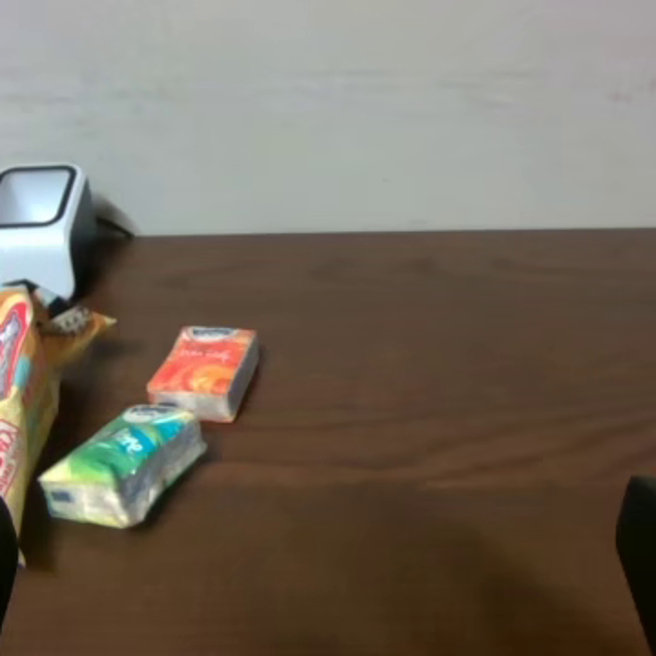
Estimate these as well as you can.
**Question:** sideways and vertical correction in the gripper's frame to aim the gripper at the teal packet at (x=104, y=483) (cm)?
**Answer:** Left 9.6cm, then down 11.3cm.

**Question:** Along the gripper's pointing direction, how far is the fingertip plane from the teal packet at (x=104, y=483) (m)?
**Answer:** 0.151m.

